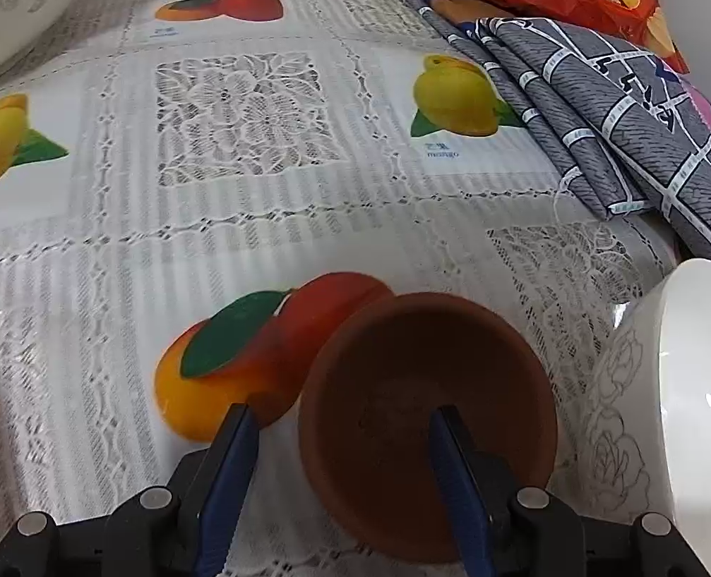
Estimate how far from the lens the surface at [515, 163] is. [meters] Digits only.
0.205
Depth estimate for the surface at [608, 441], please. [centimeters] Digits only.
9.9
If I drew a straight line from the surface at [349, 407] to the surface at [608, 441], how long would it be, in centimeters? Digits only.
7.4
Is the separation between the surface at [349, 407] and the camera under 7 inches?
Yes
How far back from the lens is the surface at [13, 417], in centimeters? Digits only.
10.2
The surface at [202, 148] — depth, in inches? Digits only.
6.6
